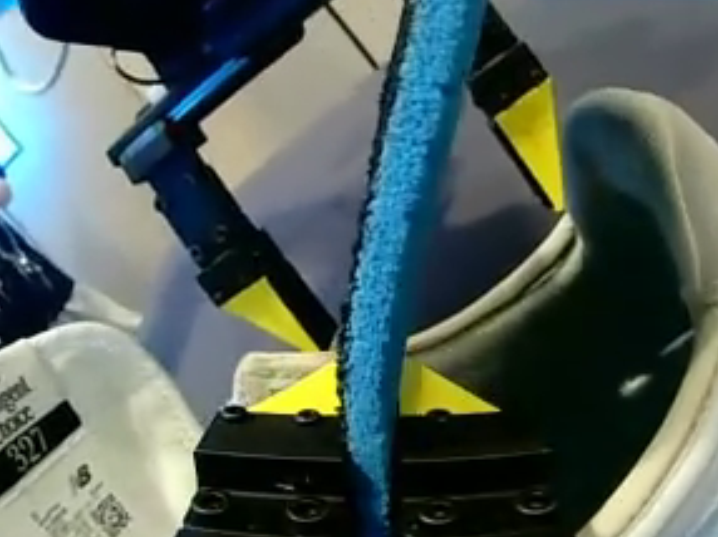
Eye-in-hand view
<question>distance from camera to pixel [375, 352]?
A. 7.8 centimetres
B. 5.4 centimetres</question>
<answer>A</answer>
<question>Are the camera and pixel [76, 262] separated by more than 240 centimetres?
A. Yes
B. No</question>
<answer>B</answer>
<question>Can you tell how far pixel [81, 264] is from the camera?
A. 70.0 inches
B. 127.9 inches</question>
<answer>A</answer>
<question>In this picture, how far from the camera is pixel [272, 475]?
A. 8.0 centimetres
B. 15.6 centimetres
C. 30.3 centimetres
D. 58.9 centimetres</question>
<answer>A</answer>
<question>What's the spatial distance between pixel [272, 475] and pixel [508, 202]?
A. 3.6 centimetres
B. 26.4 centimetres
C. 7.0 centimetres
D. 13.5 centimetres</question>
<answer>B</answer>
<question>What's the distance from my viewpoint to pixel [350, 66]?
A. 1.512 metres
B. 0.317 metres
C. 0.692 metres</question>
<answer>A</answer>
